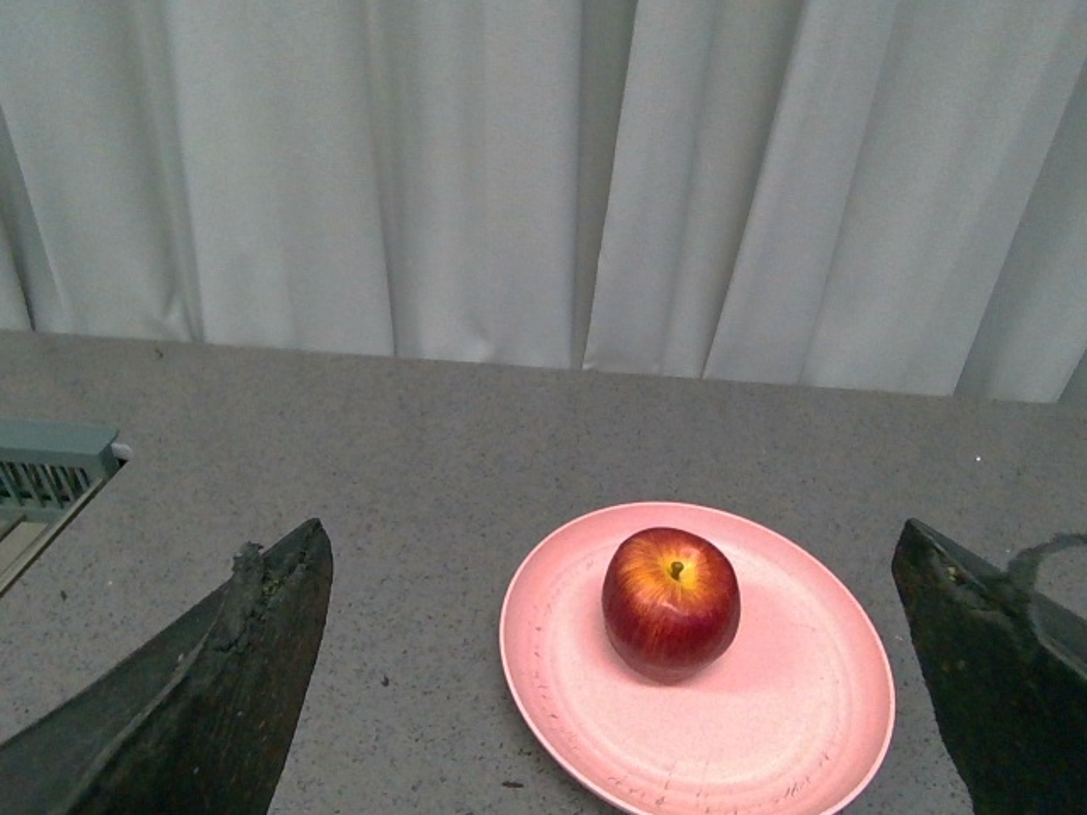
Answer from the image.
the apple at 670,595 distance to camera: 36.4 cm
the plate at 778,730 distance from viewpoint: 37.2 cm
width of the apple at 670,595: 7.6 cm
